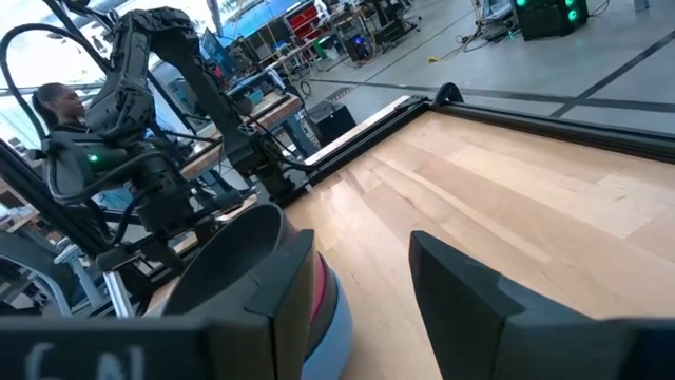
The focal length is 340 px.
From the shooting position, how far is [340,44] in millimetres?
5179

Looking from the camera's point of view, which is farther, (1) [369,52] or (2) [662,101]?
(1) [369,52]

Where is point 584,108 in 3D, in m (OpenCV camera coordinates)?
(1.468, -0.467, 1.968)

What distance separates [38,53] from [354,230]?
14.281 ft

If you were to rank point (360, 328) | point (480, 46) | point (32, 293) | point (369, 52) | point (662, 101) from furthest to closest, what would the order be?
point (369, 52) > point (480, 46) > point (32, 293) > point (662, 101) > point (360, 328)

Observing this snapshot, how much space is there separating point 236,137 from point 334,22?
15.649 feet

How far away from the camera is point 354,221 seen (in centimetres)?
54.1

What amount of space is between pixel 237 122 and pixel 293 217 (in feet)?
0.708

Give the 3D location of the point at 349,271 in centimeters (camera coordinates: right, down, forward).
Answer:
(1.7, 11.2, 44.7)

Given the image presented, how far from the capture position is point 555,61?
2635 millimetres

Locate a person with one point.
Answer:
[58, 106]

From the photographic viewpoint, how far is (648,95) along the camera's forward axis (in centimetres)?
177.1

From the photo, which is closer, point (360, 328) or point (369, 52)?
point (360, 328)

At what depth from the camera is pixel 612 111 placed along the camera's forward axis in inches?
71.64

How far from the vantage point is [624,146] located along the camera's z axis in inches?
14.19

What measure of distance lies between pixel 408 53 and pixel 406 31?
781mm

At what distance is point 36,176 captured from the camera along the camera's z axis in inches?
23.79

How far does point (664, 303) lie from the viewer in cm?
23.2
